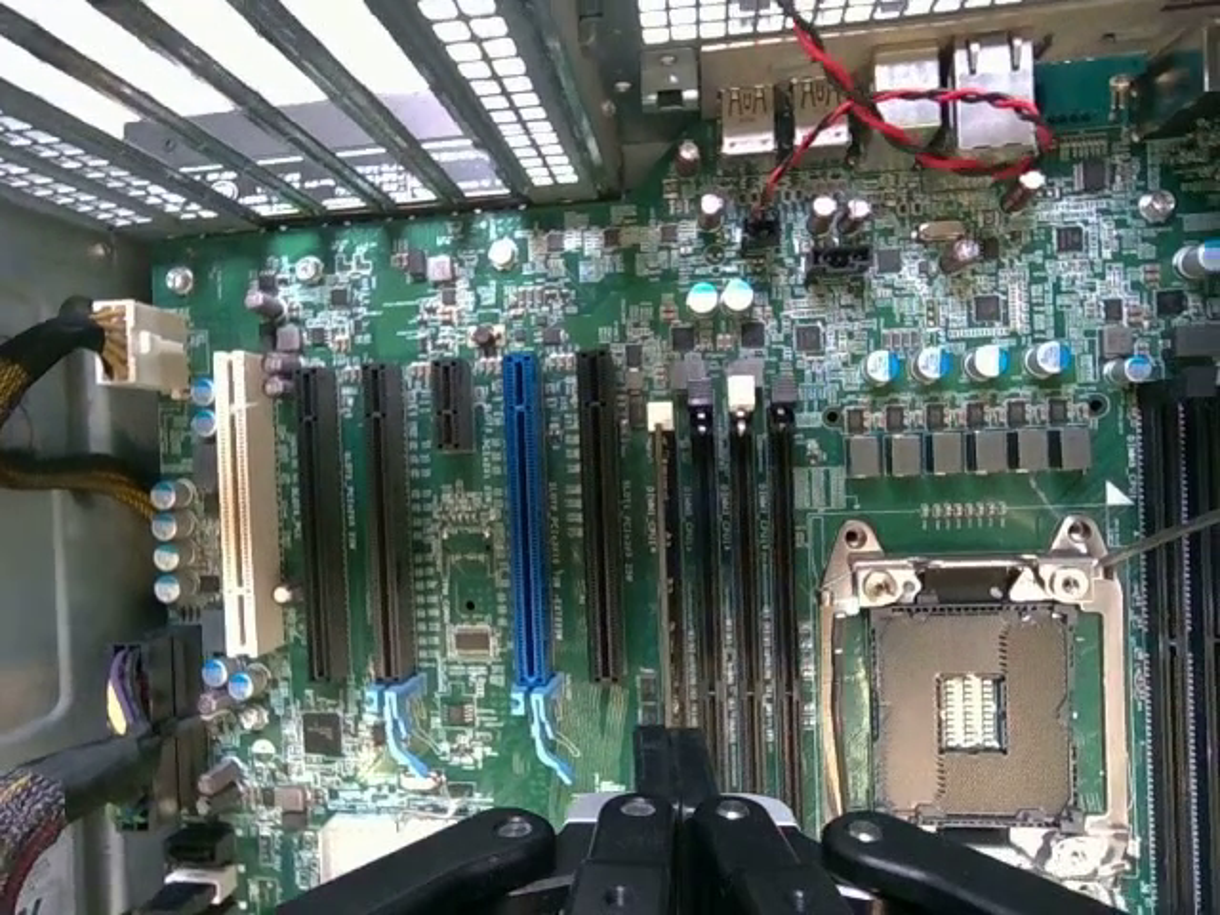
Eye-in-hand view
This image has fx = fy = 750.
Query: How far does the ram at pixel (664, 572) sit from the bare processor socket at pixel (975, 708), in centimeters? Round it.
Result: around 9 centimeters
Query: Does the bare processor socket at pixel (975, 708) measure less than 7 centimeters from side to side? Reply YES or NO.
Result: YES
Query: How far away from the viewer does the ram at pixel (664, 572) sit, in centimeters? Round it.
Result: around 21 centimeters
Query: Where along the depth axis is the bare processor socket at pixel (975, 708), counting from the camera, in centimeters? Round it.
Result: around 20 centimeters
